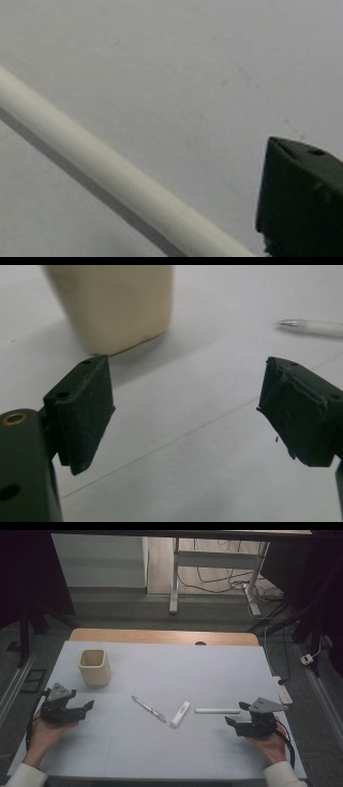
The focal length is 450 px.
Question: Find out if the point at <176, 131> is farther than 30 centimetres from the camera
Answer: No.

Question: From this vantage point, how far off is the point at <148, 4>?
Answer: It's roughly 22.7 centimetres from the lens.

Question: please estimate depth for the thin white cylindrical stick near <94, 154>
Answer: That's 15.1 centimetres.

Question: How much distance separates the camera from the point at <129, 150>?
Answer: The camera is 16.6 centimetres from the point at <129, 150>.

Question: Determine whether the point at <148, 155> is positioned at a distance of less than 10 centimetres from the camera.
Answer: No.

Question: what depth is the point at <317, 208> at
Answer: Estimated at 8.6 centimetres.

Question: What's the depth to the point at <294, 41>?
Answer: It's roughly 22.7 centimetres from the lens.

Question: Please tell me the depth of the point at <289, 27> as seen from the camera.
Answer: Looks like 23.4 centimetres.

